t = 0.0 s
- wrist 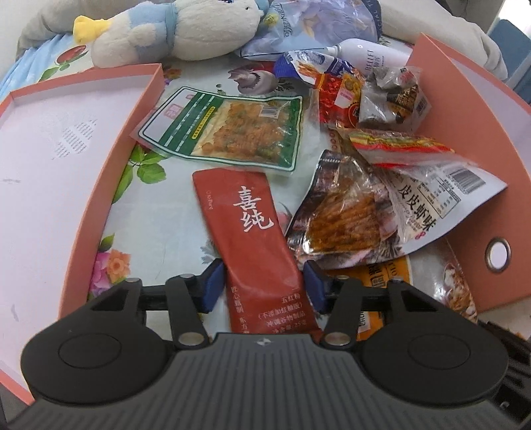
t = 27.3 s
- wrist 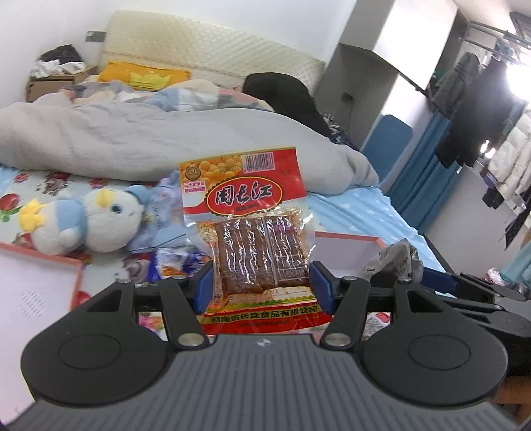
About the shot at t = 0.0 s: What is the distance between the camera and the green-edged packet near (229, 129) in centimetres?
22.0
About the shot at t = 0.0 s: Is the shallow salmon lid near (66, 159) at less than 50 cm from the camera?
Yes.
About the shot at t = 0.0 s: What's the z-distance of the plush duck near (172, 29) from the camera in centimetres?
22.1
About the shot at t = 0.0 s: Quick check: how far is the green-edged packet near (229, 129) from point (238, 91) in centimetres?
7.7
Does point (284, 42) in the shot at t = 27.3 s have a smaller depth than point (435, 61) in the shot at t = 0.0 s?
No.
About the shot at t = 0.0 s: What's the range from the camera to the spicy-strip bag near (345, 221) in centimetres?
16.8
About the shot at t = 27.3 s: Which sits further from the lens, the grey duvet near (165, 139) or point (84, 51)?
point (84, 51)
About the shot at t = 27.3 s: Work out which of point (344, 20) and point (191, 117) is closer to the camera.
point (191, 117)
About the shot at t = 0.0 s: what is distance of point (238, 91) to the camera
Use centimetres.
26.5
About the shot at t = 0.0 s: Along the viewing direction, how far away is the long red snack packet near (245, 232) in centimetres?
16.4
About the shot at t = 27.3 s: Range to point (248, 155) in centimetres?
18.5
